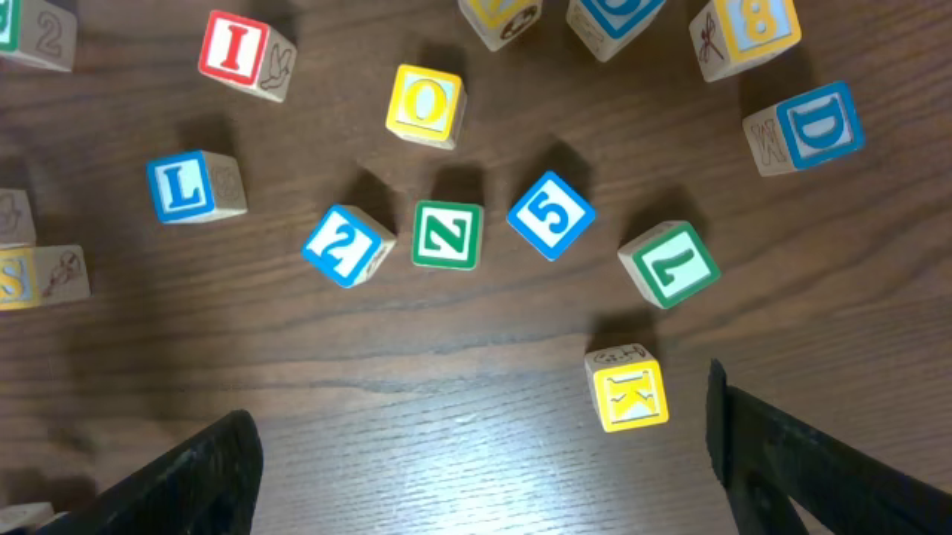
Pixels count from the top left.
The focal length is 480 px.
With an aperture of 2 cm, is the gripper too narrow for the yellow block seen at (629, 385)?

Yes.

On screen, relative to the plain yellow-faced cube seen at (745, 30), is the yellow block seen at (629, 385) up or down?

Down.

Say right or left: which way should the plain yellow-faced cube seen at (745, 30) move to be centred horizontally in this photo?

Left.

